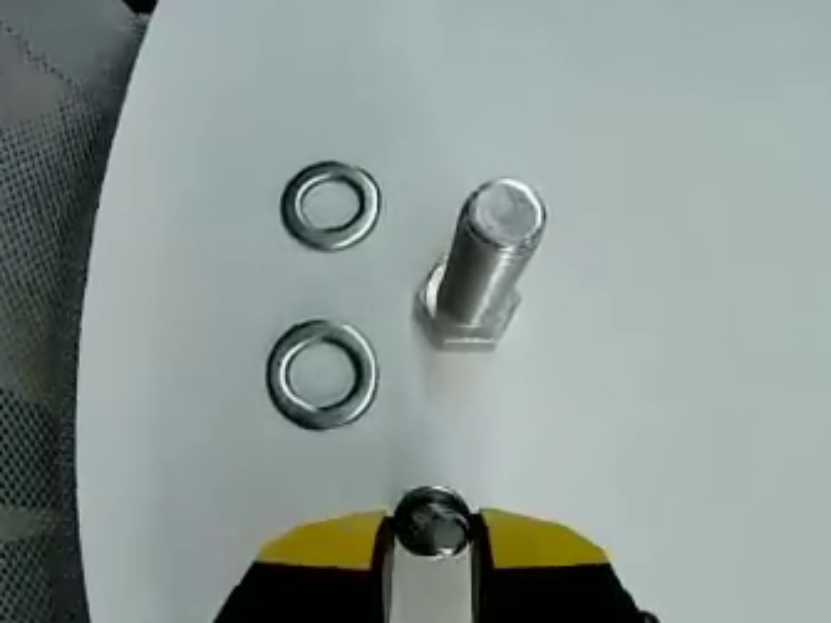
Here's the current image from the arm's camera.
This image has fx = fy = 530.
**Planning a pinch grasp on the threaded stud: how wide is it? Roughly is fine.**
2 cm

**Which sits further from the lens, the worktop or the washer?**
the worktop

